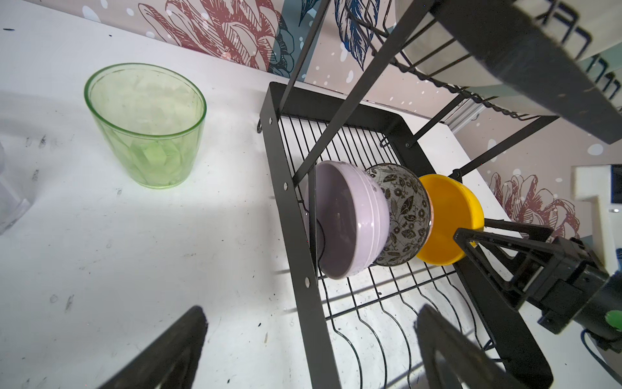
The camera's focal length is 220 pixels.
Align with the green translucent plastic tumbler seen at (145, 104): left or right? left
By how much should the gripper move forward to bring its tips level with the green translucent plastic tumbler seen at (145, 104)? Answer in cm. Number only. 17.4
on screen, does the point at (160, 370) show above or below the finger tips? below
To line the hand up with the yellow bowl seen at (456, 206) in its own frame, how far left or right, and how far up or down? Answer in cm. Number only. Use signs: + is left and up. [-18.9, -5.3]
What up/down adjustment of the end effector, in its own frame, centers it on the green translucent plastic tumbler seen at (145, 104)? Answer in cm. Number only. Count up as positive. 6.1
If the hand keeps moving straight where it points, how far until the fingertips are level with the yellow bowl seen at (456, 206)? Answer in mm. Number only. 174
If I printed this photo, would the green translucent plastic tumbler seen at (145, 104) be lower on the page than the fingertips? no
